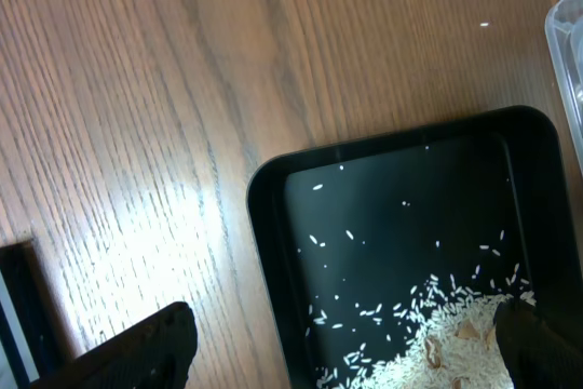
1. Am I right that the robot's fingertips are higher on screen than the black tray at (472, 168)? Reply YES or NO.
NO
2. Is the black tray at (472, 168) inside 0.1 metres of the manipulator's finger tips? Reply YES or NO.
NO
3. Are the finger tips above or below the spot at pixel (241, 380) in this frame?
above
